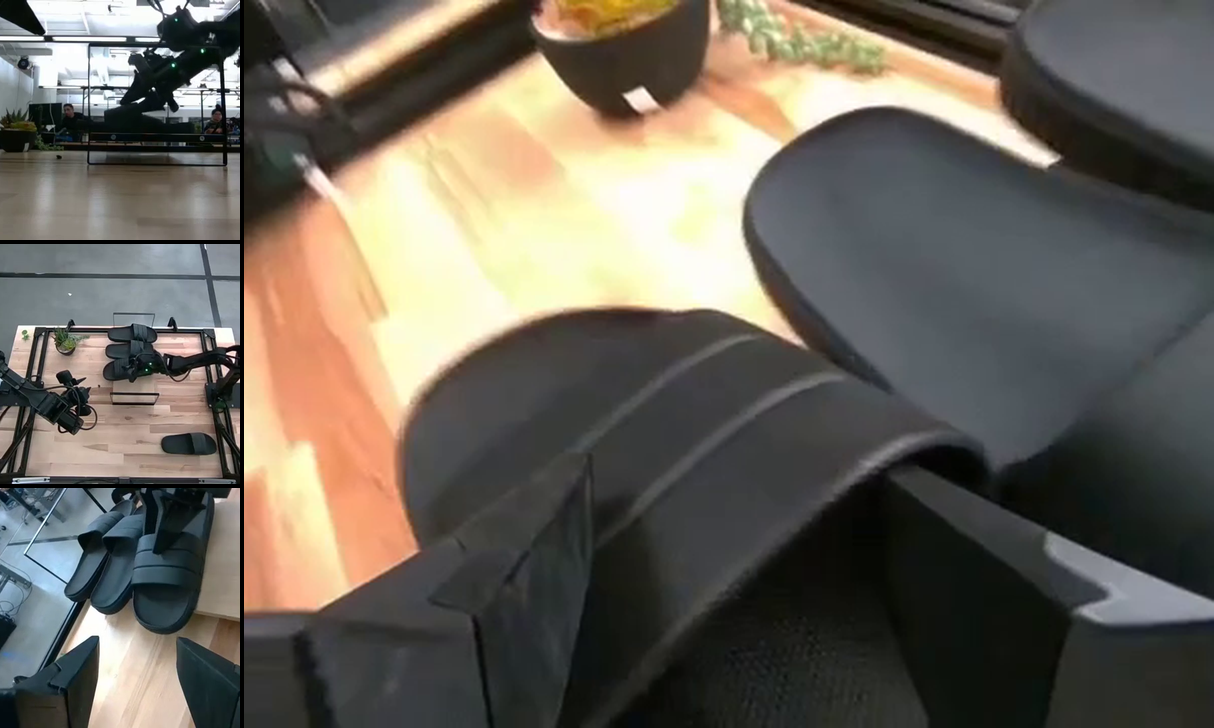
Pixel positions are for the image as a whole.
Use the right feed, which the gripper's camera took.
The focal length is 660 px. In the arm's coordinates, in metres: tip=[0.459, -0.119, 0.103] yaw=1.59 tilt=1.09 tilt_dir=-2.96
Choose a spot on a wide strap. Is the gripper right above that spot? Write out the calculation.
Wide strap: pixel (681, 438)
Going straight down, the gripper lands at: (736, 475)
Offset right in the picture ≈ -0.009 m
Offset up in the picture ≈ 0.007 m
Picture right, in the arm's axes = (cos(yaw), sin(yaw)) = (cos(1.59), sin(1.59)) = (-0.019, 1.000)
Picture up, in the arm's axes = (-sin(yaw), cos(yaw)) = (-1.000, -0.019)
Move = offset right × picture right + offset up × picture up = -0.009 × (-0.019, 1.000) + 0.007 × (-1.000, -0.019) = (-0.007, -0.009) m
Target = tip + move = (0.459, -0.119) + (-0.007, -0.009) = (0.452, -0.128) m
Length of the move = √((-0.007)² + (-0.009)²) = 0.011 m
Lined up (within 0.02 m)? 0.011 < 0.02, so yes
